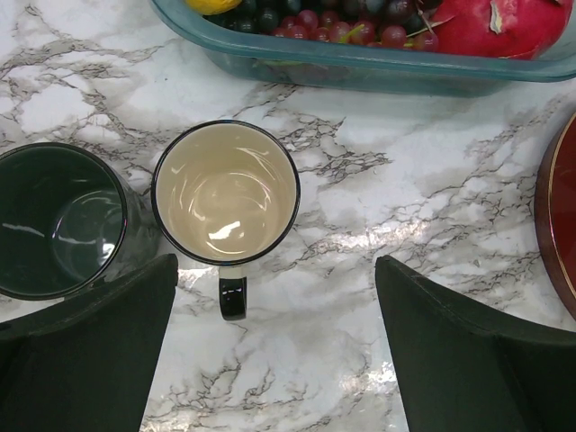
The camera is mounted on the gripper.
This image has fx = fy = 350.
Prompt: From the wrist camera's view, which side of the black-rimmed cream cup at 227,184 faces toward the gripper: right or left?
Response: right

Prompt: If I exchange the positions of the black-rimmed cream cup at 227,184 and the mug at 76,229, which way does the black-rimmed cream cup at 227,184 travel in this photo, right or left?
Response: left

